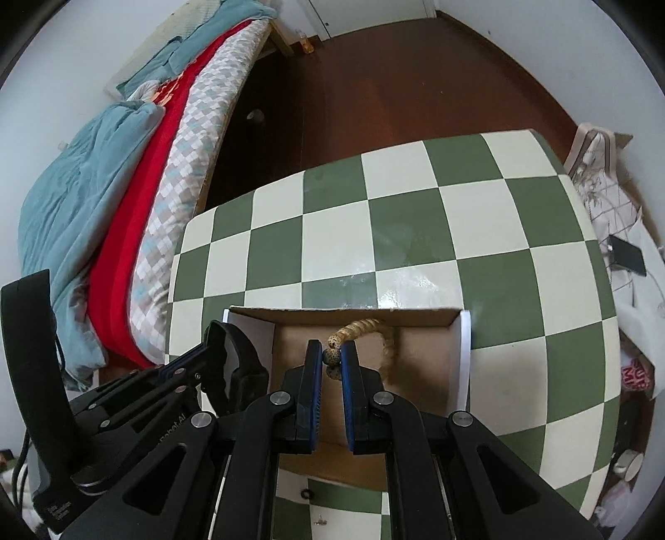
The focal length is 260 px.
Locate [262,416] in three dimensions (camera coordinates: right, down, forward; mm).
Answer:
(-21, 41, 69)

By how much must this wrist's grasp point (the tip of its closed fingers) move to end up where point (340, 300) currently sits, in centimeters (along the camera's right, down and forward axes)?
(0.8, -2.0, 10.6)

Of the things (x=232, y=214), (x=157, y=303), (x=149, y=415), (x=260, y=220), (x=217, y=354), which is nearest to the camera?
(x=149, y=415)

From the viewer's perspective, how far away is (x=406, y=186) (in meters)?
0.239

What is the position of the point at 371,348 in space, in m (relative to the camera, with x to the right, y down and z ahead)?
(0.034, 0.055, 0.207)

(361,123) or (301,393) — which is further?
(361,123)

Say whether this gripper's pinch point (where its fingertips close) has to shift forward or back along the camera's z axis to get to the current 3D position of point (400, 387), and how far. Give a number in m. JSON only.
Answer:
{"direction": "forward", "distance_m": 0.061}

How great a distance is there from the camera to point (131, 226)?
386 millimetres

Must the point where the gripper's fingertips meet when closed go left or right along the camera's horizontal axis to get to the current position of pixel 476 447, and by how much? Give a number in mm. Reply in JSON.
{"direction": "right", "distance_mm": 39}

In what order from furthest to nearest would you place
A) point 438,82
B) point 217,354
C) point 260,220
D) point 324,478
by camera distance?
point 438,82, point 260,220, point 217,354, point 324,478

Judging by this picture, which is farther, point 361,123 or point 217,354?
point 361,123

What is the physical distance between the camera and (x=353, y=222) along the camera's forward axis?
251 mm

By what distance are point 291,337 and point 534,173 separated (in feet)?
1.006

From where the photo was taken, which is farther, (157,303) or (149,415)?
(157,303)

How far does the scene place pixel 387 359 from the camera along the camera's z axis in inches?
7.70

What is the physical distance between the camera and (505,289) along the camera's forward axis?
0.592 ft

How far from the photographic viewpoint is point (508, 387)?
158 mm

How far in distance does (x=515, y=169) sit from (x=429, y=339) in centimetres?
19.9

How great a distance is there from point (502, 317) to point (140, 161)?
79.5cm

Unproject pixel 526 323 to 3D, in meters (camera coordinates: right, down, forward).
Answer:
(0.163, 0.034, 0.166)

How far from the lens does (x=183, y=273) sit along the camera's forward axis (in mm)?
335

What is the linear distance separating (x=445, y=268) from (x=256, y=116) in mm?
1345

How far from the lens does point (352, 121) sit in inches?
34.37

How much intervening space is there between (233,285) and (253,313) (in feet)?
0.319

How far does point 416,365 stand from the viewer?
0.190 m

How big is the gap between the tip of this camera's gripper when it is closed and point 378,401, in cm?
5.4

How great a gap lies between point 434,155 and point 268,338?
0.256m
